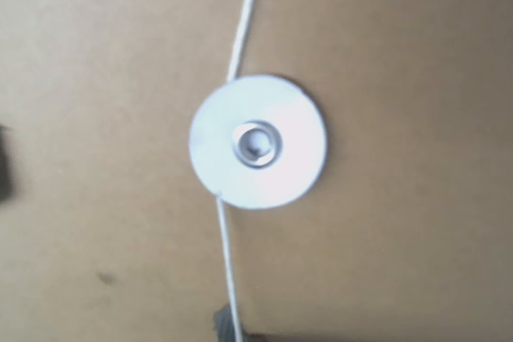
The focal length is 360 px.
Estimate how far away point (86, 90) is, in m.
0.086
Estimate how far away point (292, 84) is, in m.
0.073
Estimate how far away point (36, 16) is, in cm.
8.2
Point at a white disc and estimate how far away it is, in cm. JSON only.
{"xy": [259, 127], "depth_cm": 7.7}
